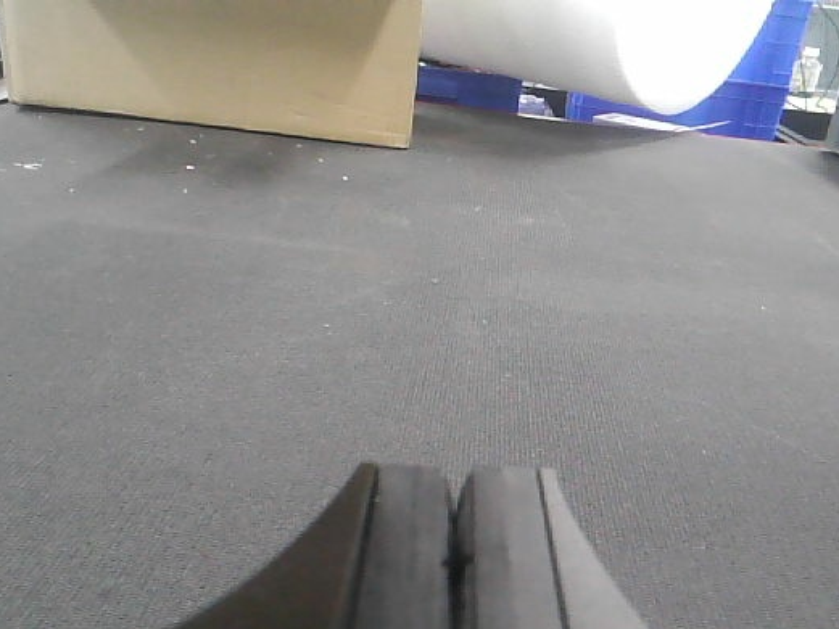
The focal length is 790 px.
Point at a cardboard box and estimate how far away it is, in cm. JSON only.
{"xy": [308, 68], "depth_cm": 92.1}
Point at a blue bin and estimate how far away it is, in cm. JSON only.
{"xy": [749, 103], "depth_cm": 149.9}
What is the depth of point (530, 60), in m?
1.09
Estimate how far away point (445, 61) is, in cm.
123.1
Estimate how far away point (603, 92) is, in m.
1.08
